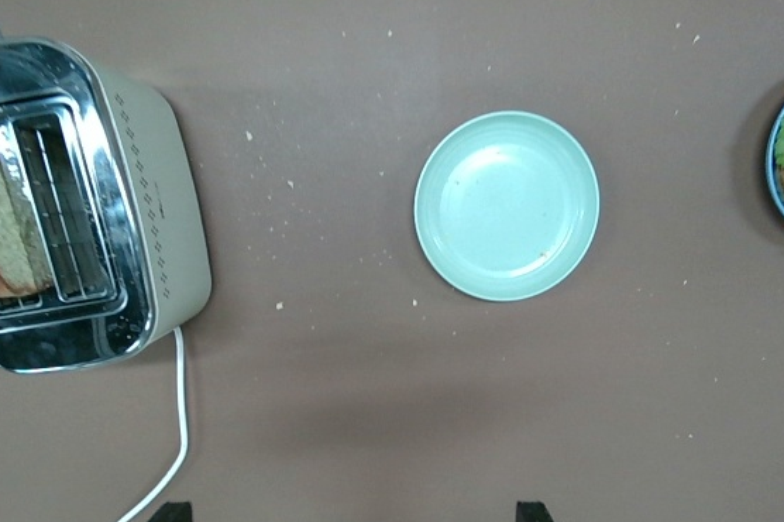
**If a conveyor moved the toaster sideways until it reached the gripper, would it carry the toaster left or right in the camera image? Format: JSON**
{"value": "right"}

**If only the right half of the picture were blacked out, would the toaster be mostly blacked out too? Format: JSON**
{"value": "no"}

